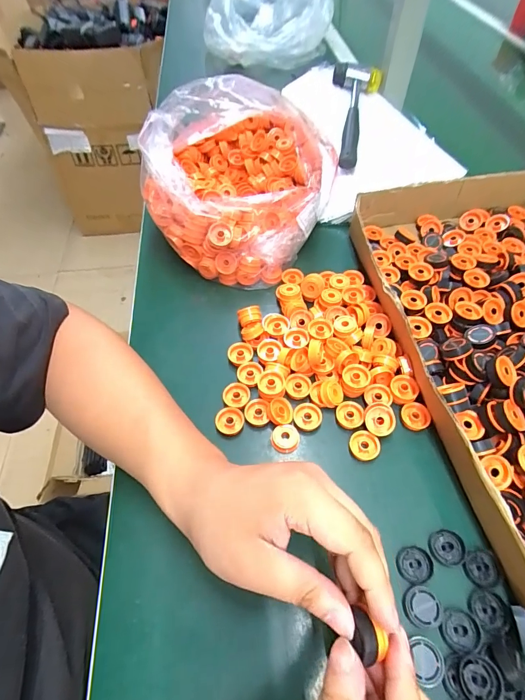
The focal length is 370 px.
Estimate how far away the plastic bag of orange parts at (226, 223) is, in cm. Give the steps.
Edges: (239, 74), (239, 288)
Physical size ≈ 25.4 cm
Apparent size = 288 - 74 = 214 px
Distance from the camera = focal length · physical size / apparent size = 370 · 25.4 / 214 = 43.9 cm
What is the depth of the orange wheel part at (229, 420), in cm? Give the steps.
Edges: (214, 422), (244, 422)
Physical size ≈ 2.8 cm
Apparent size = 244 - 214 = 30 px
Distance from the camera = focal length · physical size / apparent size = 370 · 2.8 / 30 = 34.5 cm
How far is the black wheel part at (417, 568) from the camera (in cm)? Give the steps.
Edges: (414, 546), (414, 585)
Physical size ≈ 3.0 cm
Apparent size = 585 - 546 = 39 px
Distance from the camera = focal length · physical size / apparent size = 370 · 3.0 / 39 = 28.5 cm
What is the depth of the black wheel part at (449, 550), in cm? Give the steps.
Edges: (428, 548), (465, 548)
Physical size ≈ 2.8 cm
Apparent size = 465 - 428 = 37 px
Distance from the camera = focal length · physical size / apparent size = 370 · 2.8 / 37 = 28.0 cm
